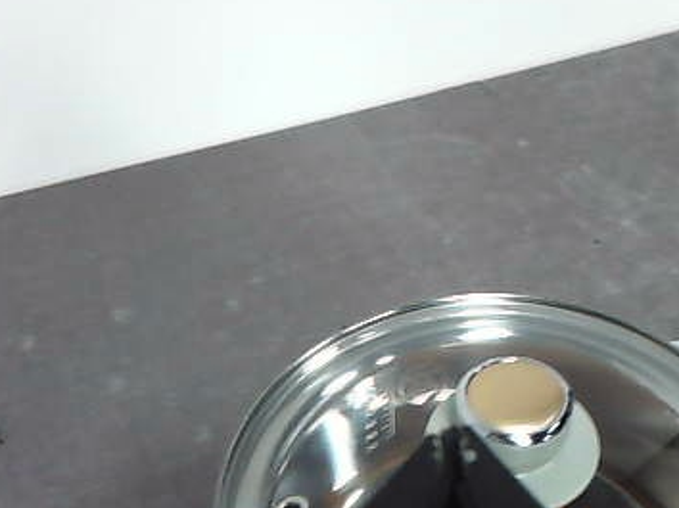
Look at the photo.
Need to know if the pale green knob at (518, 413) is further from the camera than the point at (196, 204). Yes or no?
no

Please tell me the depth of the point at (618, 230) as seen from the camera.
70.7cm

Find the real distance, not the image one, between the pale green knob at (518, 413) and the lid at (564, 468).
2.9cm

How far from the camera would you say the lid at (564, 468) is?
32.3cm

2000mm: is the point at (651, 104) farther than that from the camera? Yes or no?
no

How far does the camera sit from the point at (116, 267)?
72.1cm

